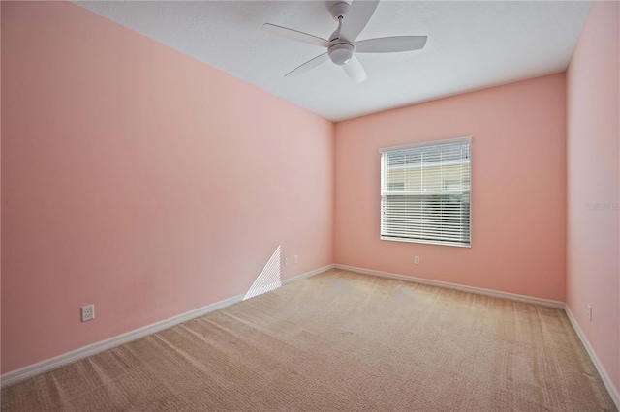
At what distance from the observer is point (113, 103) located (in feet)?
7.65

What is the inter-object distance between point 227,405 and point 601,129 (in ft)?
10.2

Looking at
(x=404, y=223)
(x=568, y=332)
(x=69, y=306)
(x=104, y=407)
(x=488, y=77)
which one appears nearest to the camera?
(x=104, y=407)

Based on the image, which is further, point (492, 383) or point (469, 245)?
point (469, 245)

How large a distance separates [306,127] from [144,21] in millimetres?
2521

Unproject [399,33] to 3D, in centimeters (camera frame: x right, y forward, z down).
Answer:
(78, 241, -151)

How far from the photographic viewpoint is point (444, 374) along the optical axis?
193 cm

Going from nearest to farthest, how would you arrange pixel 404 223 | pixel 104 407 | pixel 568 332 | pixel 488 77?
pixel 104 407
pixel 568 332
pixel 488 77
pixel 404 223

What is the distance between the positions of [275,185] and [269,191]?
0.49 feet

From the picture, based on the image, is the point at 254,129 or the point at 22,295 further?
the point at 254,129

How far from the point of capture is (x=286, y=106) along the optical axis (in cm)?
404

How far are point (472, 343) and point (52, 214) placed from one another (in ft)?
11.4

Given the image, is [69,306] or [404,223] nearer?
[69,306]

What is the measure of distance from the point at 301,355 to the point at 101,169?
2.22m

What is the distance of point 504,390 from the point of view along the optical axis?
177cm

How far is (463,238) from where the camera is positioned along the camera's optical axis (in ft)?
12.3

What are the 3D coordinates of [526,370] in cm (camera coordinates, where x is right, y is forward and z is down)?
(155, 197, 118)

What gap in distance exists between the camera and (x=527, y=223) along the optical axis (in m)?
3.29

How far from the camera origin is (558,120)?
311 cm

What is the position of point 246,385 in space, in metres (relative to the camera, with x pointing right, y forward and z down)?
(-0.42, 1.82, 1.19)

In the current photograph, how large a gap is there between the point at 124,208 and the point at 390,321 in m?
2.72

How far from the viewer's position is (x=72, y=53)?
2.11 meters

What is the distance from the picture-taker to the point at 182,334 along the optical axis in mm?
2541
